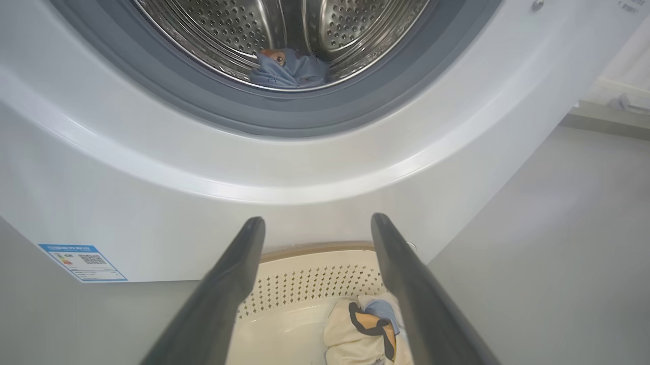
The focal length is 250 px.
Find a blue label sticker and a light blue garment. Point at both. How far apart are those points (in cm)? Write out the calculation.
Blue label sticker: pixel (87, 264), depth ≈ 33.0 cm
Light blue garment: pixel (378, 308), depth ≈ 32.7 cm
Difference in the image plane ≈ 39.3 cm
Depth difference = 33.0 − 32.7 = 0.3 cm
Straight-line distance = √(difference in the image plane² + depth difference²) = √(39.3² + 0.3²) = 39.3 cm
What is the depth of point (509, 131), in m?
0.26
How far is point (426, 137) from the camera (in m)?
0.27
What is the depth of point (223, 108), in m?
0.22
